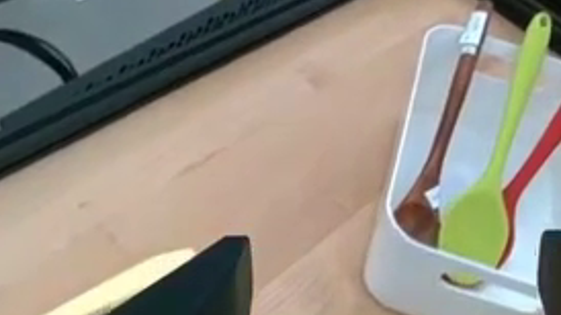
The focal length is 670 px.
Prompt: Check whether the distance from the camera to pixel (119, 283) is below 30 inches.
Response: yep

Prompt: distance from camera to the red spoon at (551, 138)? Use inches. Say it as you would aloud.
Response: seventeen inches

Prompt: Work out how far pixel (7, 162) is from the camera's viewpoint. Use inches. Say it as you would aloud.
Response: sixteen inches

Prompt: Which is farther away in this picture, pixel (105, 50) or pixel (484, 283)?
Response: pixel (105, 50)

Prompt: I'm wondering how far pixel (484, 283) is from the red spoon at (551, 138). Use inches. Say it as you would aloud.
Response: five inches

